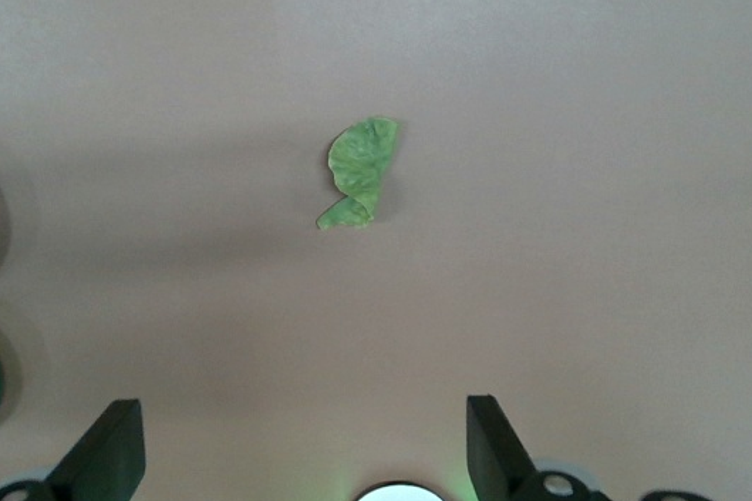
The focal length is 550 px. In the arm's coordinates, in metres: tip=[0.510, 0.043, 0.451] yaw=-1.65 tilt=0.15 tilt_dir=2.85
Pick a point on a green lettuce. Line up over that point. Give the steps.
Green lettuce: at (360, 155)
Going straight down, the gripper lands at: (341, 152)
Error right in the image: about 0.020 m
Error up in the image: about -0.004 m
Image right, in the arm's axes = (cos(yaw), sin(yaw)) = (cos(-1.65), sin(-1.65)) = (-0.079, -0.997)
Image up, in the arm's axes = (-sin(yaw), cos(yaw)) = (0.997, -0.079)
Move = error right * image right + error up * image up = 0.020 * (-0.079, -0.997) + (-0.004) * (0.997, -0.079) = (-0.006, -0.020) m
Goal = tip + move = (0.510, 0.043) + (-0.006, -0.020) = (0.504, 0.023) m
Length of the move = sqrt((-0.006)^2 + (-0.020)^2) = 0.021 m
Lined up before moving (within 0.02 m)? 0.021 >= 0.02, so no
